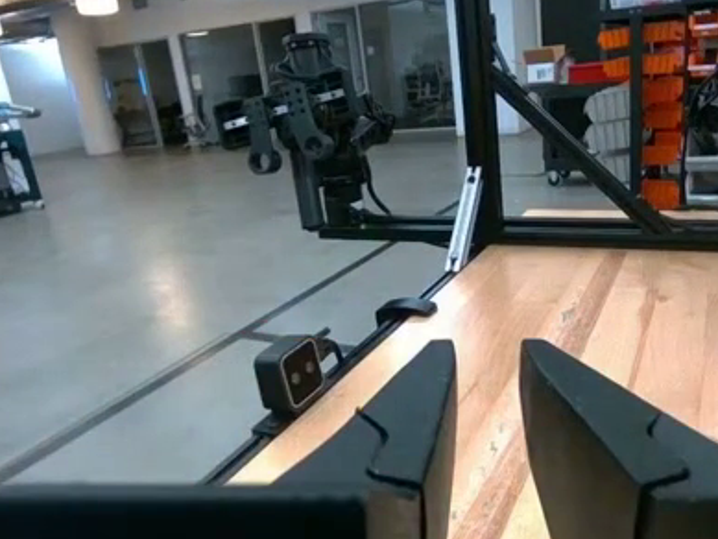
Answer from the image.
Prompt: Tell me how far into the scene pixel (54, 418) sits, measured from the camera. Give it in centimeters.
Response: Approx. 222.8 centimeters

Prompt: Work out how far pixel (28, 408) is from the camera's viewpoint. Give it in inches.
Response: Approx. 92.0 inches

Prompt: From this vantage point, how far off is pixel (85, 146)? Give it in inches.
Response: Approx. 225.6 inches

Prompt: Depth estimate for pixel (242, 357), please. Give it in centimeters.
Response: Approx. 242.7 centimeters

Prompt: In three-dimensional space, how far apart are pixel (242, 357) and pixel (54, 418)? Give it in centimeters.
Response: Approx. 66.4 centimeters

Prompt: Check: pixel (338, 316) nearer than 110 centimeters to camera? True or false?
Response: False

